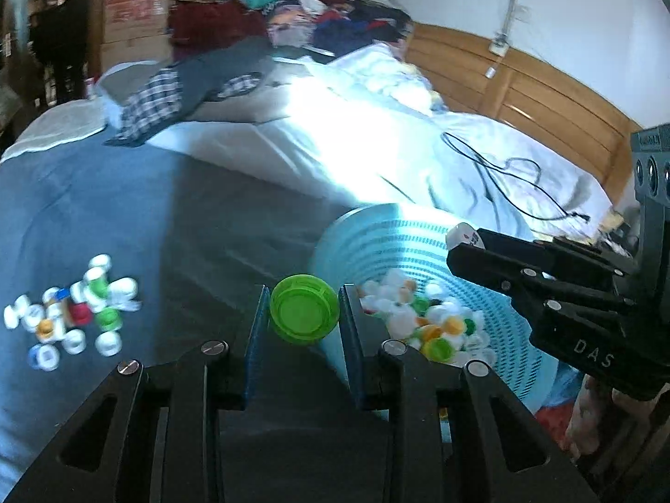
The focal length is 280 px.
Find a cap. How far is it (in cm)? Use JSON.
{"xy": [303, 307], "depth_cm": 11.5}
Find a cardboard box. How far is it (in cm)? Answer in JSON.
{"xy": [146, 48], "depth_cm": 117.7}
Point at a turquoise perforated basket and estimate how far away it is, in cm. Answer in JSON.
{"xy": [370, 240], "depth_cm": 41.1}
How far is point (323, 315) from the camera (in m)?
0.114
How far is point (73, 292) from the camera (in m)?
0.288
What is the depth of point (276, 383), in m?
0.283
